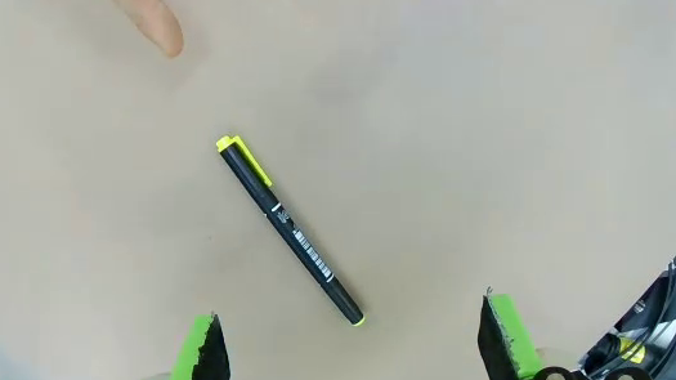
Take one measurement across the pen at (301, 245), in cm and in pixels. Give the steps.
Real size ≈ 13.4 cm
Edges: (223, 136), (358, 325)
Apparent size = sqrt((358 - 223)^2 + (325 - 136)^2) = 232 px
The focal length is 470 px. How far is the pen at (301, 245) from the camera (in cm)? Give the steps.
Distance from the camera = focal length * real size / apparent size = 470 * 13.4 / 232 = 27.1 cm
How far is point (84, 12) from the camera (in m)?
0.244
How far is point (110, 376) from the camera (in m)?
0.289
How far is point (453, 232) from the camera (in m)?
0.261
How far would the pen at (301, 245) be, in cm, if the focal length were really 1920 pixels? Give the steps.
Distance from the camera = focal length * real size / apparent size = 1920 * 13.4 / 232 = 110.9 cm
